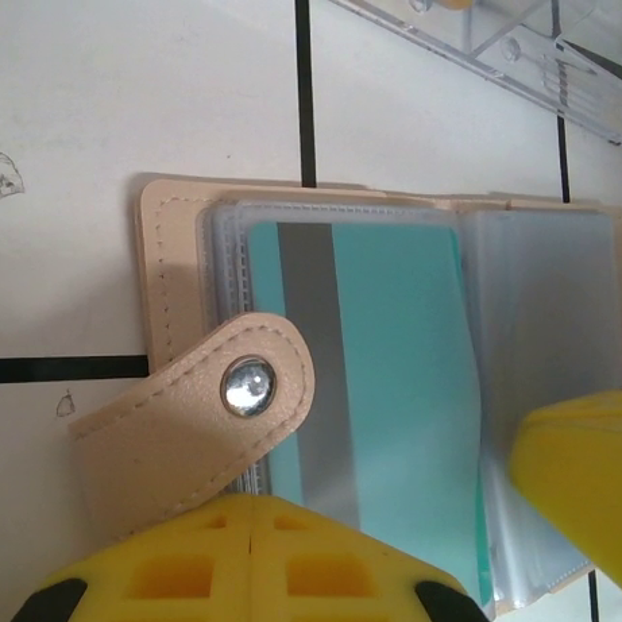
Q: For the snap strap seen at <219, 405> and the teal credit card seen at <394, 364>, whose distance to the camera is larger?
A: the teal credit card
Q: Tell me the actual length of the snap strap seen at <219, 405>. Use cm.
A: around 4.3 cm
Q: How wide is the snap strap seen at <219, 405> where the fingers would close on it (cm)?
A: around 2.1 cm
